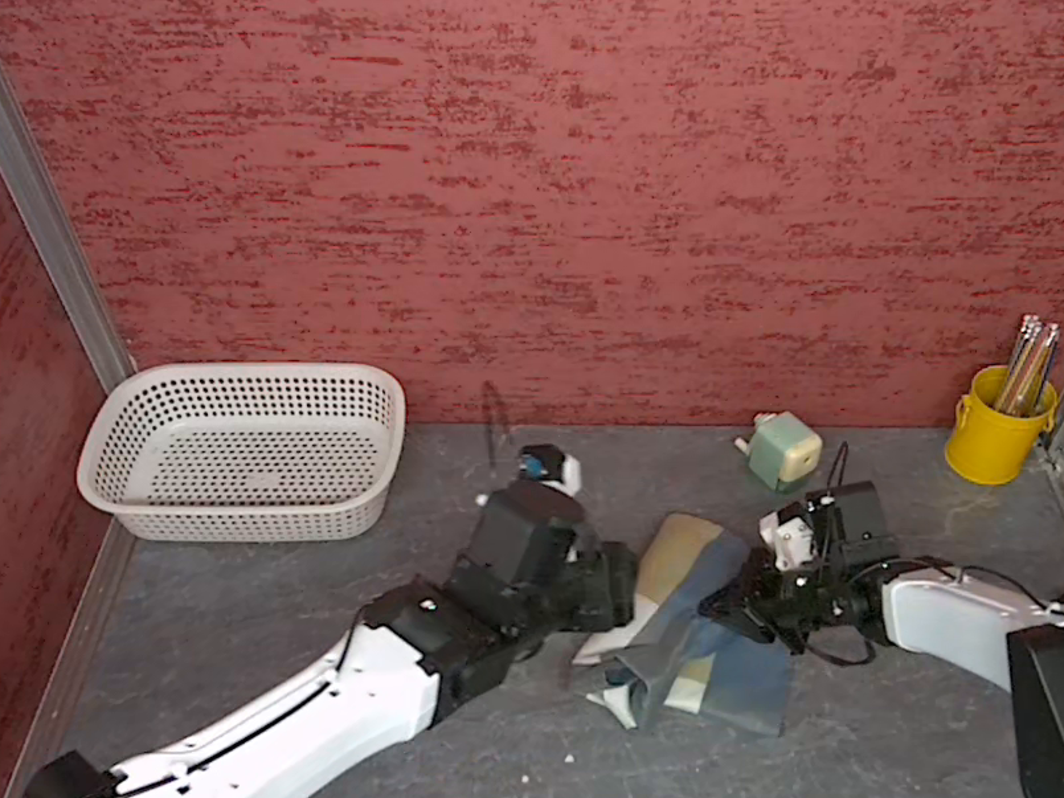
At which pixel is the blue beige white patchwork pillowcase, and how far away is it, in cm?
(667, 654), 93.5 cm
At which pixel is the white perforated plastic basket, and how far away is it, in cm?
(293, 447), 121.1 cm
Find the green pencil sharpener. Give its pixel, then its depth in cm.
(781, 451), 112.3 cm
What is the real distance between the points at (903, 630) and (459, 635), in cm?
35.9
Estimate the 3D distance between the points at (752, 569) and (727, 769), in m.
0.203
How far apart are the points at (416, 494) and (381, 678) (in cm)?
63.6
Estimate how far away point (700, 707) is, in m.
0.973
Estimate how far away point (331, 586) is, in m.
1.083
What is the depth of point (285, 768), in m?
0.495
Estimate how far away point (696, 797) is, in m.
0.926
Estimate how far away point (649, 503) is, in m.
1.164
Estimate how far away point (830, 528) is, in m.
0.844
